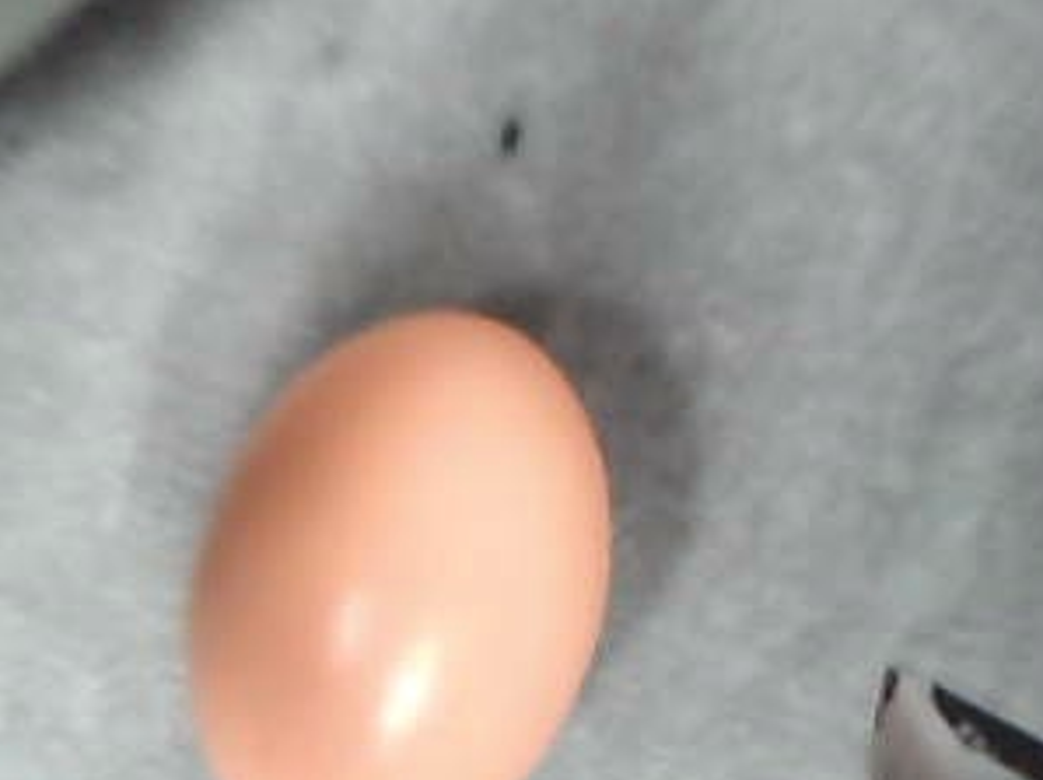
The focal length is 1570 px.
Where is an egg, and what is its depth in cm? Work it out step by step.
Location: (407, 578)
Edge pixels: (194, 589), (607, 589)
Size in pixels = 607 - 194 = 413 px
True size ≈ 4.4 cm
Distance = focal length · true size / size in pixels = 1570 · 4.4 / 413 = 16.7 cm
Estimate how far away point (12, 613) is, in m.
0.198
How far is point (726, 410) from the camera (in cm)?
18.8
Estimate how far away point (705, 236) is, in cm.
18.9
